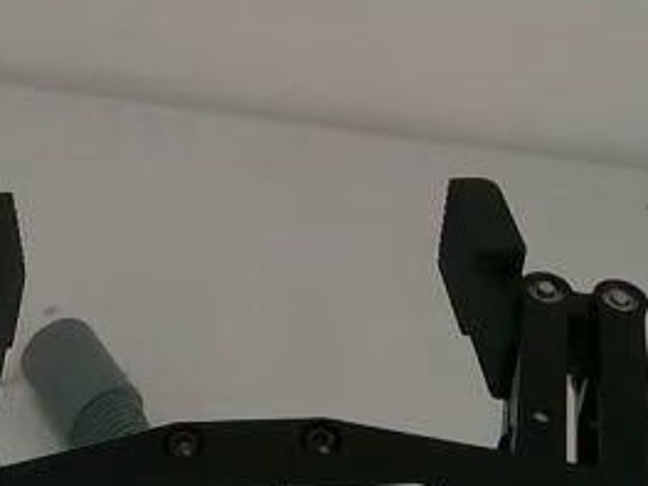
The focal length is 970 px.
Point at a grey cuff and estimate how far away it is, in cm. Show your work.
Pixel: (77, 371)
Edge pixels: (36, 405), (116, 366)
Apparent size = sqrt((116 - 36)^2 + (405 - 366)^2) = 89 px
True size ≈ 2.9 cm
Depth = focal length * true size / apparent size = 970 * 2.9 / 89 = 31.6 cm
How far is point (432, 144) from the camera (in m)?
0.458
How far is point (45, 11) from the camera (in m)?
0.479
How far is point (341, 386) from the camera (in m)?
0.334
